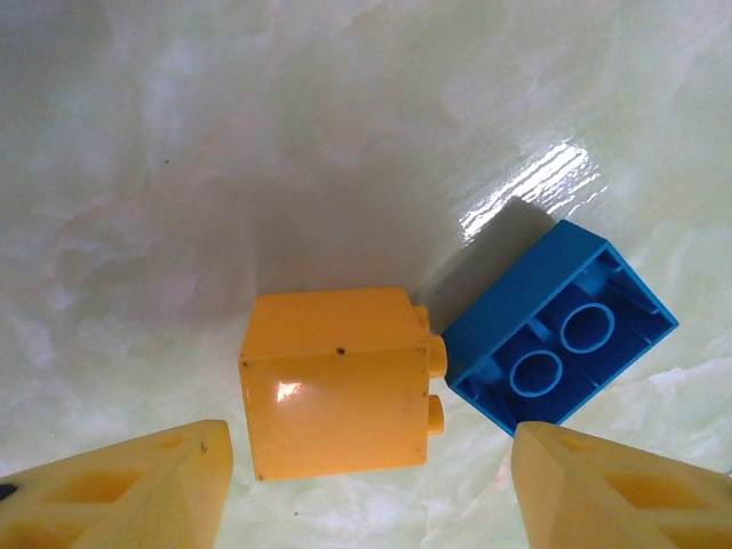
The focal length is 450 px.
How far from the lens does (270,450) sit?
9.6cm

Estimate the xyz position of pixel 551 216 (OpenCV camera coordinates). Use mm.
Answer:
(49, -15, 117)

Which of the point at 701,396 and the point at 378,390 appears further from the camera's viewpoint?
the point at 701,396

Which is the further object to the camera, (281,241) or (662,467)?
(281,241)

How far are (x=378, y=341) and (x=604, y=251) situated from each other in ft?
0.175

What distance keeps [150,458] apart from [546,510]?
0.067m

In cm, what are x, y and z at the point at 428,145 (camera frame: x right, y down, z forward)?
(1.5, -3.1, 10.7)

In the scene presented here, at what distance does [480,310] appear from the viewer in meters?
0.114

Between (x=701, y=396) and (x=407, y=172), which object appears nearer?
(x=407, y=172)

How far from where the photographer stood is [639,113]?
11.0 centimetres

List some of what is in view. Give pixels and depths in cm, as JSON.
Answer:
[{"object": "yellow-orange brick", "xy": [336, 383], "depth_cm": 9.2}, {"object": "desk", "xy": [172, 138], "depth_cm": 10.1}, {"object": "blue brick", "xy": [559, 332], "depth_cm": 10.5}]

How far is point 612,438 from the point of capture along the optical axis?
148mm

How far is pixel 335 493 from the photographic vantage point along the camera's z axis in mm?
143

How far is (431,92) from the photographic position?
103 millimetres

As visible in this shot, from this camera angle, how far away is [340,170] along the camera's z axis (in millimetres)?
107

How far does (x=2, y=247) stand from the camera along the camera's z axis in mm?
105

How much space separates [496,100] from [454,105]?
0.010 meters

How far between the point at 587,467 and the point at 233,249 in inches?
3.43
